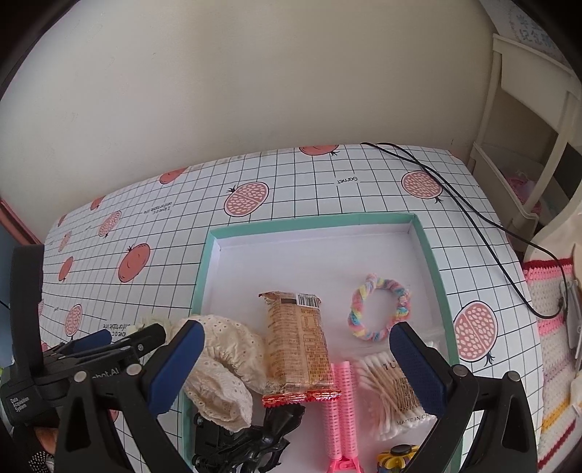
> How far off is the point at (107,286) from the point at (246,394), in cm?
29.6
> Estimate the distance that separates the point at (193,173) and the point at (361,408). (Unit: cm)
42.2
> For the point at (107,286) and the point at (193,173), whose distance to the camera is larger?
point at (193,173)
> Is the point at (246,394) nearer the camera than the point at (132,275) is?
yes
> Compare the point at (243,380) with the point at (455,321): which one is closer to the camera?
point at (243,380)
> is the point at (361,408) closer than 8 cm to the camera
no
